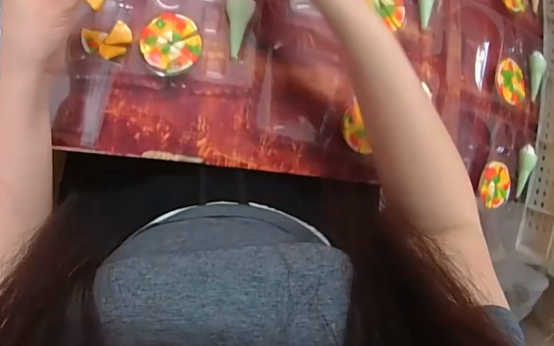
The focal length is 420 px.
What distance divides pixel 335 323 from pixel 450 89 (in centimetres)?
35.1

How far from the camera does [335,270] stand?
236mm

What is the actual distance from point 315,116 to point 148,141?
0.17m

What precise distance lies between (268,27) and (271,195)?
0.17 metres

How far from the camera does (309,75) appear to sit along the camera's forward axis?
428 millimetres

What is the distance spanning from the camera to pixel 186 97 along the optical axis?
39.6cm

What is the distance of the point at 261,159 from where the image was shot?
42.0 cm

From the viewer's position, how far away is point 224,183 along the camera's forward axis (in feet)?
1.39

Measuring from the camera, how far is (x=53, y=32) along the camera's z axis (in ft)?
0.79

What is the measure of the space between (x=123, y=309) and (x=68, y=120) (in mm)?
241

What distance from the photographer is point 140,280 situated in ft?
0.72

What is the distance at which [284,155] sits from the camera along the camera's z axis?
425mm

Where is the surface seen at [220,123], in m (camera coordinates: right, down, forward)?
(-0.054, -0.048, 0.406)

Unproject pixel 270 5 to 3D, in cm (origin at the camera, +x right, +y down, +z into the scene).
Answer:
(0.1, -16.5, 39.7)

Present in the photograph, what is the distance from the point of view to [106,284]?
0.707 feet

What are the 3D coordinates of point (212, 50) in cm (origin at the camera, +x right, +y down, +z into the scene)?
(-5.8, -11.9, 39.3)
